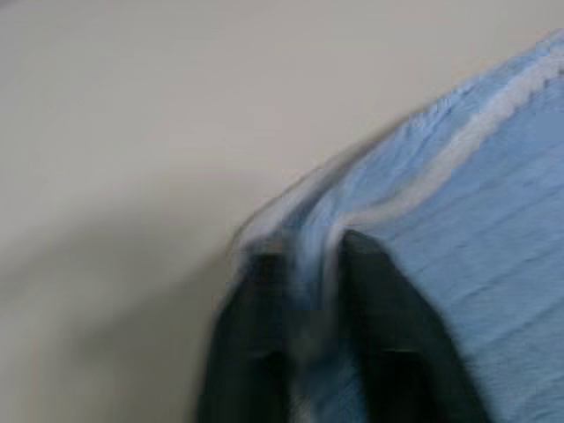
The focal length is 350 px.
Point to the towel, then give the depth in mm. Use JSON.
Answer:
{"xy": [493, 220], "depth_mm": 101}

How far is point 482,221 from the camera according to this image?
0.333ft

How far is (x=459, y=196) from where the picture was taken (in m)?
0.10

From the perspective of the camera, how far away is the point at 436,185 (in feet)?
0.34

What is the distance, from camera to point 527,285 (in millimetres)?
94

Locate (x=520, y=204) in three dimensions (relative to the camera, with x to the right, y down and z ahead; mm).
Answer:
(71, -3, 103)

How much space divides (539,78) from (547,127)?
17mm

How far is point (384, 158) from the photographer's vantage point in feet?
0.35

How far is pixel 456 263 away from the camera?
97 millimetres

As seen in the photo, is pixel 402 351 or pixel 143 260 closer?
pixel 402 351

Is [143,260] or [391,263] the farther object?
[143,260]

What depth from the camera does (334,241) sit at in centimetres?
9.3

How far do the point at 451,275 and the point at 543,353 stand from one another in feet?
0.09

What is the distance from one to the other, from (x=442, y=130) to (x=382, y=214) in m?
0.03

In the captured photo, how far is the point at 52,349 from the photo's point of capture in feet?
0.37

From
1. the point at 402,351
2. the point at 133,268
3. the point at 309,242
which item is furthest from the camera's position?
the point at 133,268

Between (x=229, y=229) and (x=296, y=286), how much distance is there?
0.144 feet

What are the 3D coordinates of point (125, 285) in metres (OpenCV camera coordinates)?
(-0.054, 0.025, 0.120)
